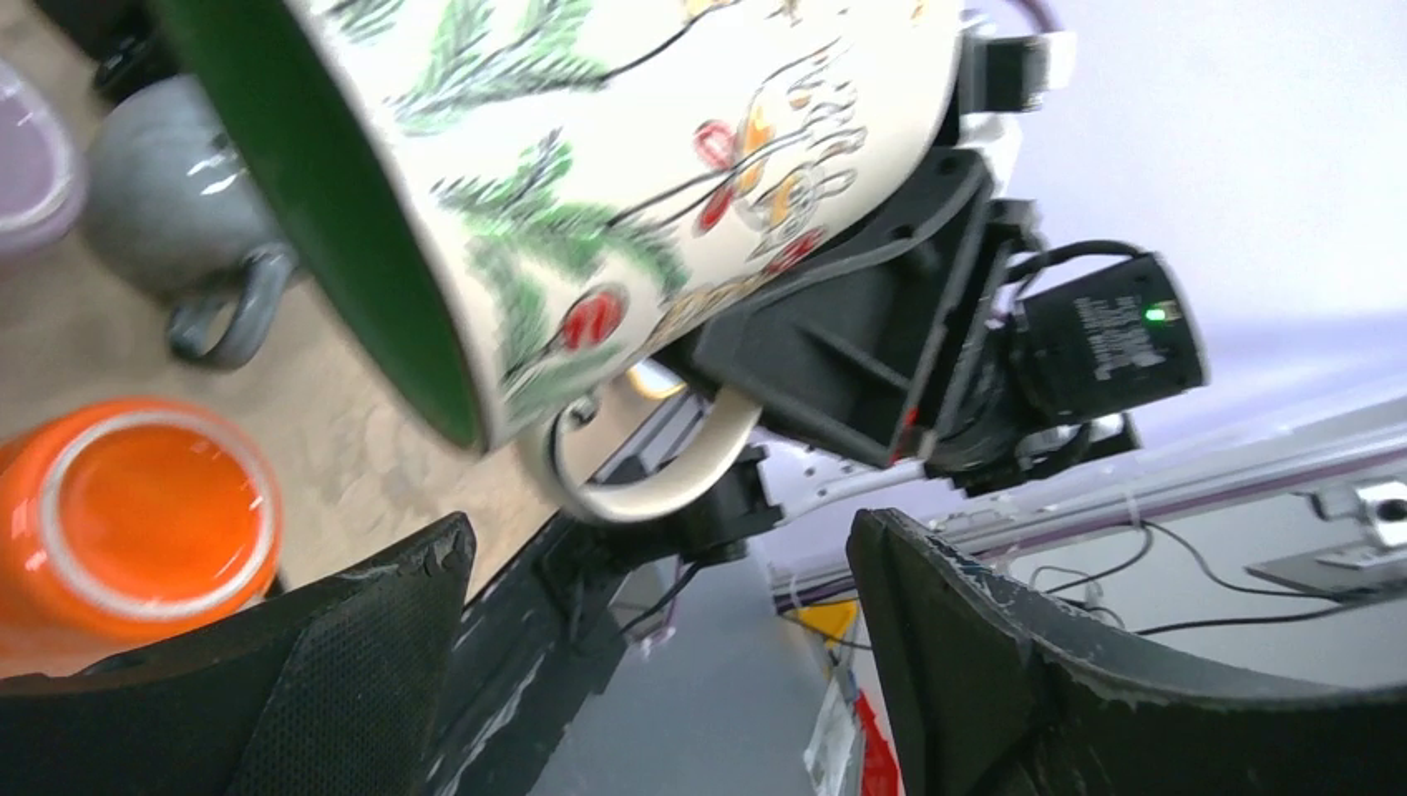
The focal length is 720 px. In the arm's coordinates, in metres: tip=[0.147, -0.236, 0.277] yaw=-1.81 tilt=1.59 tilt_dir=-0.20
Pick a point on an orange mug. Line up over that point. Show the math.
Orange mug: pixel (138, 493)
Where the gripper would land: (2, 750)
Offset right in the image ≈ -0.035 m (measured in the arm's xy plane; from this camera angle, the point appears right of the landing spot)
Offset up in the image ≈ 0.054 m
Image right, in the arm's axes = (cos(yaw), sin(yaw)) = (cos(-1.81), sin(-1.81)) = (-0.237, -0.972)
Image up, in the arm's axes = (-sin(yaw), cos(yaw)) = (0.972, -0.237)
Move = offset right * image right + offset up * image up = -0.035 * (-0.237, -0.972) + 0.054 * (0.972, -0.237) = (0.061, 0.021) m
Goal = tip + move = (0.147, -0.236) + (0.061, 0.021) = (0.208, -0.215) m
Length of the move = sqrt(0.061^2 + 0.021^2) = 0.065 m
Lined up before the move (within 0.02 m)? 0.065 >= 0.02, so no
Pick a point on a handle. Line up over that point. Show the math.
Handle: pixel (271, 264)
Where the gripper would land: (2, 750)
Offset right in the image ≈ -0.044 m (measured in the arm's xy plane; from this camera angle, the point appears right of the landing spot)
Offset up in the image ≈ 0.176 m
Image right, in the arm's axes = (cos(yaw), sin(yaw)) = (cos(-1.81), sin(-1.81)) = (-0.237, -0.972)
Image up, in the arm's axes = (-sin(yaw), cos(yaw)) = (0.972, -0.237)
Move = offset right * image right + offset up * image up = -0.044 * (-0.237, -0.972) + 0.176 * (0.972, -0.237) = (0.181, 0.001) m
Goal = tip + move = (0.147, -0.236) + (0.181, 0.001) = (0.328, -0.235) m
Length of the move = sqrt(0.181^2 + 0.001^2) = 0.181 m
Lined up before the move (within 0.02 m)? 0.181 >= 0.02, so no
